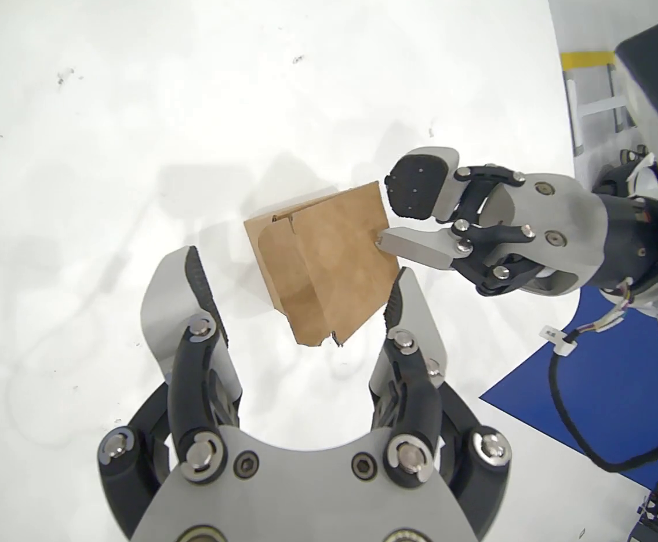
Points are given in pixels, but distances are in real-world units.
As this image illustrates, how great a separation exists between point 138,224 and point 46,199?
0.060 m

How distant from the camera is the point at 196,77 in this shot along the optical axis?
198 mm

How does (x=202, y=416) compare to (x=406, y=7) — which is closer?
(x=202, y=416)

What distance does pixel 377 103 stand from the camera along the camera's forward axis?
273 mm

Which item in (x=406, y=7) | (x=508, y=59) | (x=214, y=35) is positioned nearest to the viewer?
(x=214, y=35)

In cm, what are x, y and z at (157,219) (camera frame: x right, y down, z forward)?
(-12.9, -3.9, 19.7)

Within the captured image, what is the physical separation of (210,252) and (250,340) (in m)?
0.085

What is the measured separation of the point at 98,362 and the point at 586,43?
9.838 feet

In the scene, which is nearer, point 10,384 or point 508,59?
point 10,384

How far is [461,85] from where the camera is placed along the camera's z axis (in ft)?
1.050

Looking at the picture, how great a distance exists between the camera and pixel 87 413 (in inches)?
7.38

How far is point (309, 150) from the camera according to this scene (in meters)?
0.247

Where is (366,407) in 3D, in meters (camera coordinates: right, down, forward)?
(0.042, 0.153, 0.312)

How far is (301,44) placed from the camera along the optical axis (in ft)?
0.761

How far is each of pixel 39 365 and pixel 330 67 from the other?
33.7cm

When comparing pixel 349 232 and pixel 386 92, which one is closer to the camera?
pixel 349 232

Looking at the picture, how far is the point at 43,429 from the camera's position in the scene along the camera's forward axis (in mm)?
174

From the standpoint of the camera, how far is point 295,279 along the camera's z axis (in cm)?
15.2

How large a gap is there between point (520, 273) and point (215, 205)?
211 mm

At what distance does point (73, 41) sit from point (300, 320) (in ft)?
0.797

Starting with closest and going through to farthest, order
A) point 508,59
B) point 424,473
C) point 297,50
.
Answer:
point 424,473 < point 297,50 < point 508,59

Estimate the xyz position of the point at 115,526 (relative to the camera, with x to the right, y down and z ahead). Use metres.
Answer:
(-0.184, 0.223, 0.204)

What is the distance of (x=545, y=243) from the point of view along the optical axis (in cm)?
15.8
